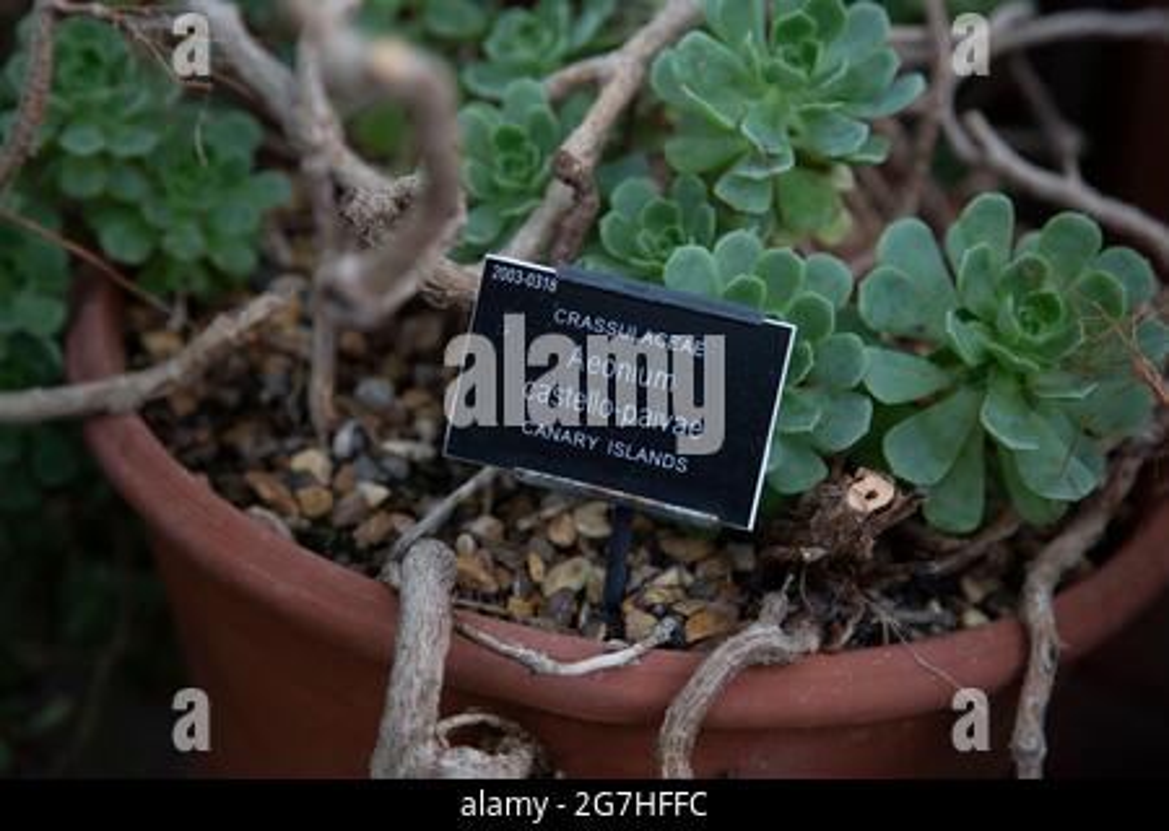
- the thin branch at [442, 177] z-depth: 0.512 m
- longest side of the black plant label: 0.081 m
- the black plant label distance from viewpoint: 0.620 m
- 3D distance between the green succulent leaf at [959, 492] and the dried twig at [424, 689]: 0.153 m
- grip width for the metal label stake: 0.005 m
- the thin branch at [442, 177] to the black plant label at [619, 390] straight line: 0.122 m
